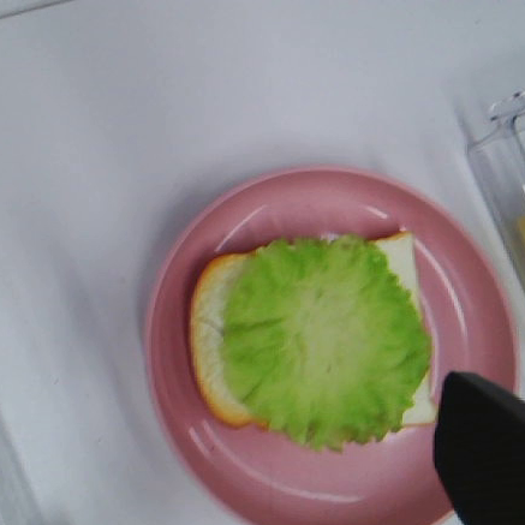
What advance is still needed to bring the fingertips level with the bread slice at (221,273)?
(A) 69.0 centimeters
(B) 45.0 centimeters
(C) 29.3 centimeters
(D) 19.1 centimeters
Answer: D
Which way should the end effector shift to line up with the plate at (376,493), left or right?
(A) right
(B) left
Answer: A
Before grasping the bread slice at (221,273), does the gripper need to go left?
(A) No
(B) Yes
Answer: A
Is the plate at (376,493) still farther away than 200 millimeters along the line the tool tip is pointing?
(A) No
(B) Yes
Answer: A
